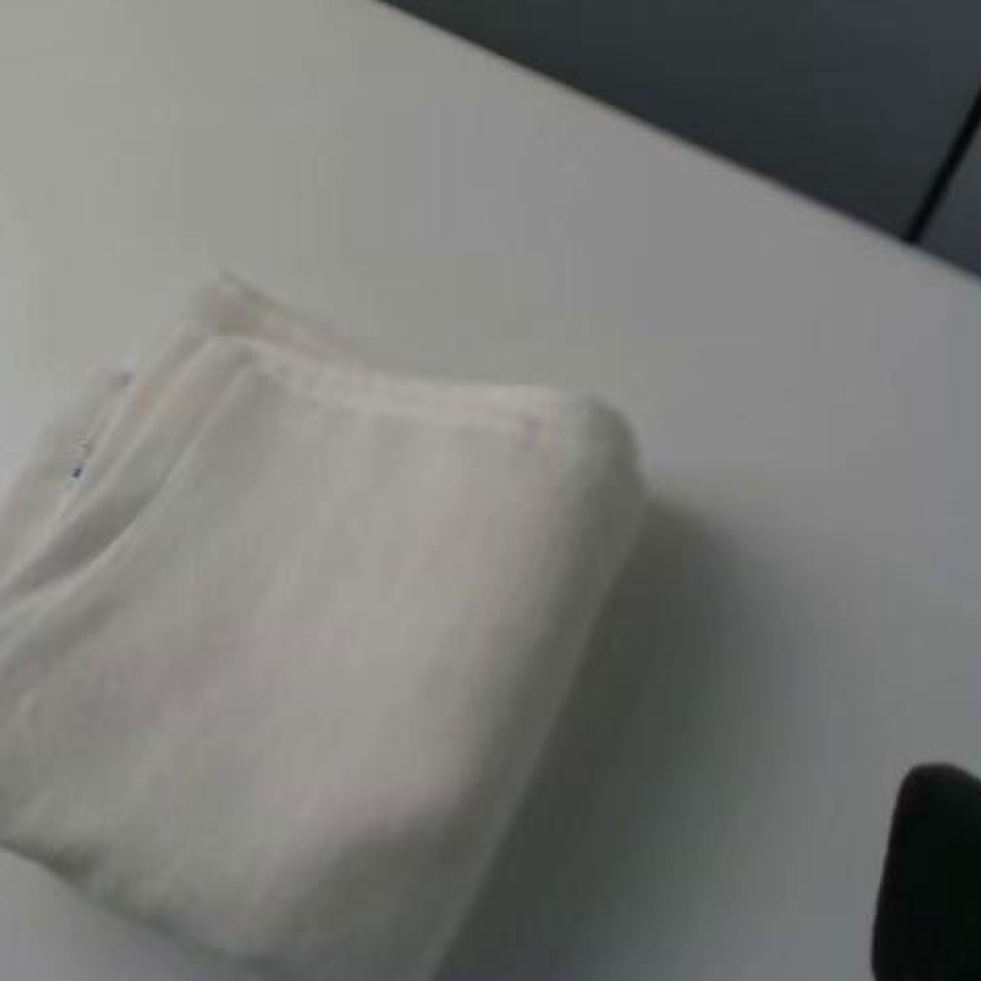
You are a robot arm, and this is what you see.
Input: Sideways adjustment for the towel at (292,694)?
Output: 14 millimeters to the left to line up with the towel at (292,694).
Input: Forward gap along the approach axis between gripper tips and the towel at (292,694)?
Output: 197 millimeters forward.
